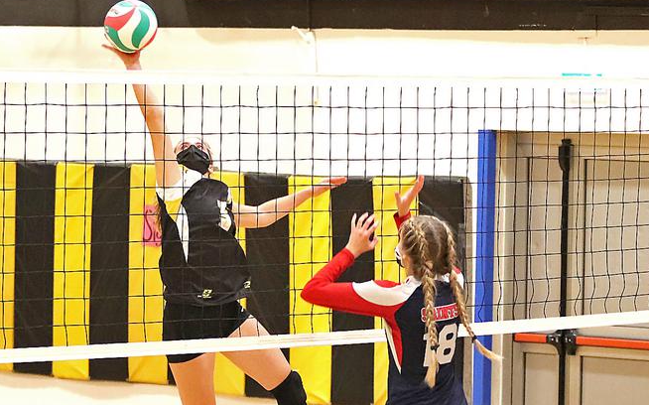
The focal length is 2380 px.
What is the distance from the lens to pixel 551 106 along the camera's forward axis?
40.6ft

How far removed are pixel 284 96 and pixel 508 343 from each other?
1.95 meters

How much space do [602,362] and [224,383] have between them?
7.48 ft

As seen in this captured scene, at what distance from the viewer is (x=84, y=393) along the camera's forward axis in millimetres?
14972

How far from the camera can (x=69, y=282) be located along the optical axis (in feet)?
48.1

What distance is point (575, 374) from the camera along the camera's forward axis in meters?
13.7

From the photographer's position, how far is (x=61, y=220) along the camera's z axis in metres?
14.6

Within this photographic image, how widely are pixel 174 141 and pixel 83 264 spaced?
3.32 feet

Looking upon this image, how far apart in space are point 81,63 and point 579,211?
10.6ft

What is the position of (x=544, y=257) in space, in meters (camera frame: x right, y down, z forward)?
(1.27, 0.32, 13.74)

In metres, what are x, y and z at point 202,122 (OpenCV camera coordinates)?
(-0.69, -0.45, 13.49)

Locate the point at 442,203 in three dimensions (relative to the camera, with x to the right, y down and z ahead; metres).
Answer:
(0.66, 0.01, 13.31)

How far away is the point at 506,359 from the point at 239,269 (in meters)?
3.74

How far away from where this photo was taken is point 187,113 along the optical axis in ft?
46.9

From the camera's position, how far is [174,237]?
34.6 feet

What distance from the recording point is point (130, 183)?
14384 millimetres

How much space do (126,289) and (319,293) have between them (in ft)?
19.7

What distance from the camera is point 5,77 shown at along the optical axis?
959 cm
